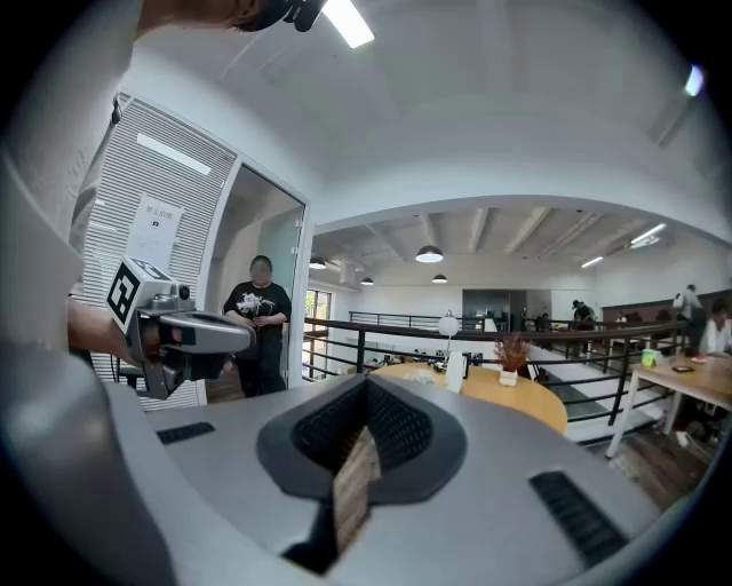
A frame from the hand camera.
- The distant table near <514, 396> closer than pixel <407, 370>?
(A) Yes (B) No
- (A)
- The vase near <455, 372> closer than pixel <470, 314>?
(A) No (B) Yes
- (B)
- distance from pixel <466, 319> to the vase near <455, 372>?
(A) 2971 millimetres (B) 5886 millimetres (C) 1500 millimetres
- (B)
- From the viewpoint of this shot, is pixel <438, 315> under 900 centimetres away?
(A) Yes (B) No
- (A)
